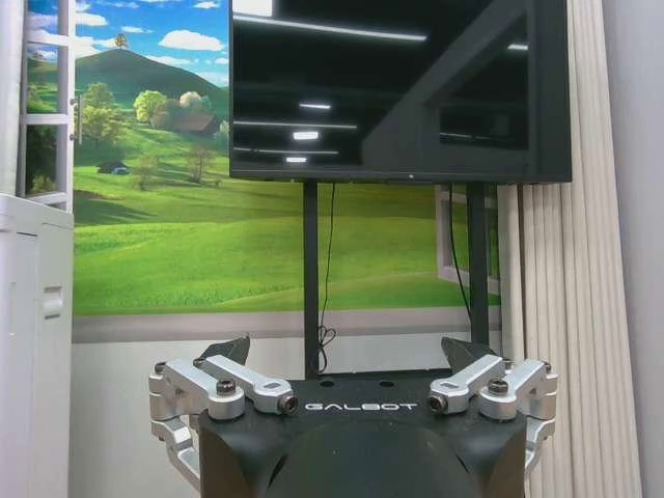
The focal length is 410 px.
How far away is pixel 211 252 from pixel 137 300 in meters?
0.270

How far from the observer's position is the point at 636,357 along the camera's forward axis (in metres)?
1.233

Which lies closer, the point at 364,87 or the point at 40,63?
the point at 364,87

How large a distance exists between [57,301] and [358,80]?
0.927 metres

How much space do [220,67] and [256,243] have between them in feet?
1.920

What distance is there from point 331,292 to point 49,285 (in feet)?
2.482

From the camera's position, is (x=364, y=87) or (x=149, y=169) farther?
(x=149, y=169)

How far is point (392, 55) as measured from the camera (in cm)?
109.5

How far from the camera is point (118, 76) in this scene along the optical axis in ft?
4.232

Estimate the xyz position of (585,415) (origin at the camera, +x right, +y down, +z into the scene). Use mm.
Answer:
(773, 487, 1206)

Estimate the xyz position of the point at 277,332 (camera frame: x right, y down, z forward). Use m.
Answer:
(-0.156, 0.254, 1.291)

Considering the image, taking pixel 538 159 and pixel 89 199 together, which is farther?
pixel 89 199

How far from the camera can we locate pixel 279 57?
1056mm

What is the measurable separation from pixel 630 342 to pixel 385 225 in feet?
2.754

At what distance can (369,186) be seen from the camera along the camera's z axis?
4.388 feet

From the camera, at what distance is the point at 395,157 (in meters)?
1.092

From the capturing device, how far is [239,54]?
1043mm

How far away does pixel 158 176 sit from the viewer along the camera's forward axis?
1.285m

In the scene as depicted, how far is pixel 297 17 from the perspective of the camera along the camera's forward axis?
106.4cm

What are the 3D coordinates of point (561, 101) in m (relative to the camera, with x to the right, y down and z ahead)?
(0.672, -0.434, 1.154)

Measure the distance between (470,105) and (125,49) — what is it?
1088 mm
